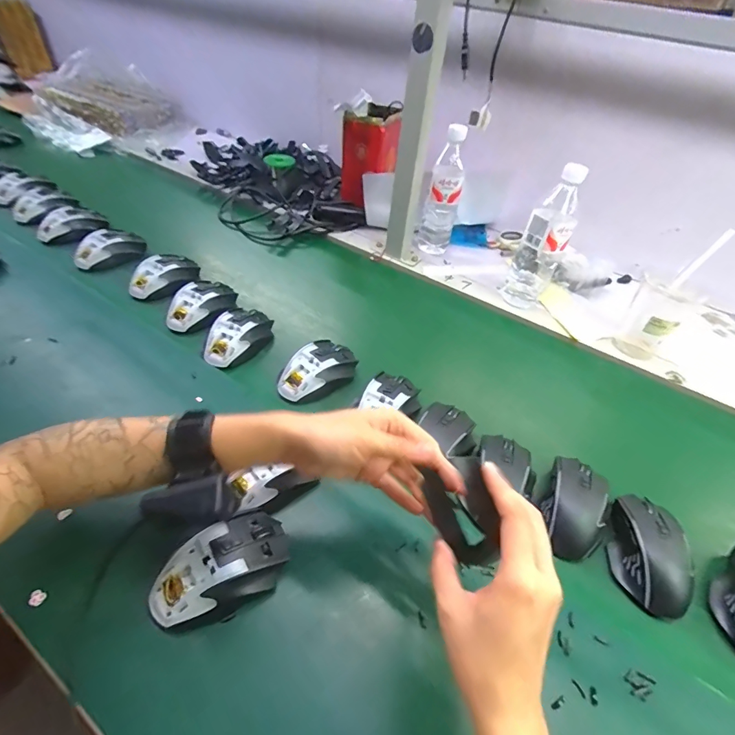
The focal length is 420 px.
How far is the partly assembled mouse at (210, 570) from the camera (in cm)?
36.3
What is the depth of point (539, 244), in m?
0.651
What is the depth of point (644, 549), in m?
0.400
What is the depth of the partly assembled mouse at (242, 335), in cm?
59.6
